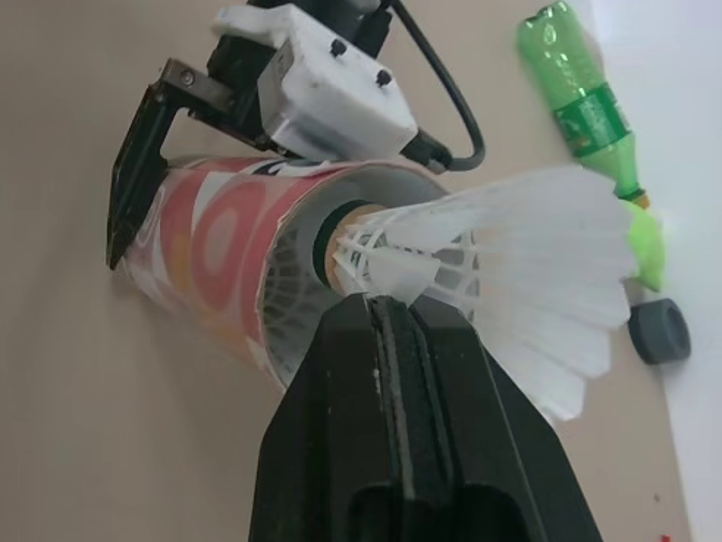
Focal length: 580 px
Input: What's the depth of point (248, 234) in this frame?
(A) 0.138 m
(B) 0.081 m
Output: (A) 0.138 m
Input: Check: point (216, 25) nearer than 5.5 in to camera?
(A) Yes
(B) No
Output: (B) No
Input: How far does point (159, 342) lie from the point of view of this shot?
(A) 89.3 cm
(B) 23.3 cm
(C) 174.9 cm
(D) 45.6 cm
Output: (B) 23.3 cm
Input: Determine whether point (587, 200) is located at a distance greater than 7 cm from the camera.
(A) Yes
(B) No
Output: (A) Yes
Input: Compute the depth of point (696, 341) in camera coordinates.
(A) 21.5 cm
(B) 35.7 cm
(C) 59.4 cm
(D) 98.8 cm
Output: (C) 59.4 cm
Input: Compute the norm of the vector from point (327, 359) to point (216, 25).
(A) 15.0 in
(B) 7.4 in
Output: (B) 7.4 in
